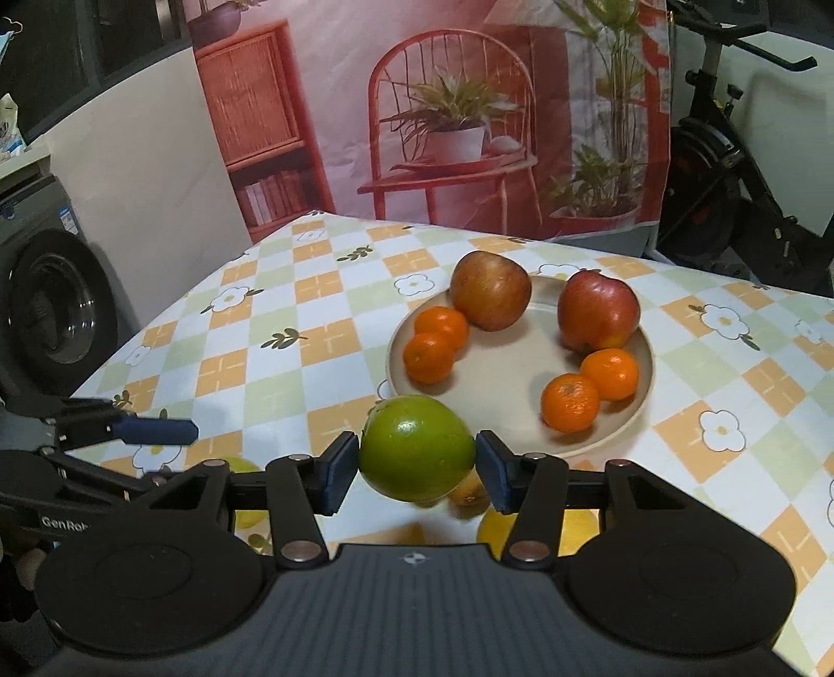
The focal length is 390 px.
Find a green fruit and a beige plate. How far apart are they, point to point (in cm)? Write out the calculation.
Green fruit: at (418, 450), depth ≈ 12.6 cm
Beige plate: at (499, 377), depth ≈ 28.1 cm
Gap across the image ≈ 6.2 cm
Depth gap = 28.1 - 12.6 = 15.5 cm
Straight-line distance = √(gap across the image² + depth gap²) = √(6.2² + 15.5²) = 16.7 cm
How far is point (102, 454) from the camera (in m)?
0.272
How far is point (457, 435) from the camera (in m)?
0.133
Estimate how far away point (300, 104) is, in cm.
68.3
